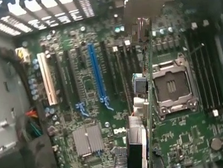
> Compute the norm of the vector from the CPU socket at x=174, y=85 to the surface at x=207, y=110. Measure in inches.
Roughly 2.8 in
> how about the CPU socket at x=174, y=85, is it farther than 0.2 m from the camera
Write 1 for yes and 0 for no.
1
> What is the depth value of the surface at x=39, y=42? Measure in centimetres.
Roughly 39.1 cm
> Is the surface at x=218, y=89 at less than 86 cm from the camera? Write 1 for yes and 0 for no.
1
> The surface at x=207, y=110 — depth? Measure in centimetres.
Roughly 37.6 cm
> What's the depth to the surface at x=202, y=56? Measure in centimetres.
Roughly 37.7 cm
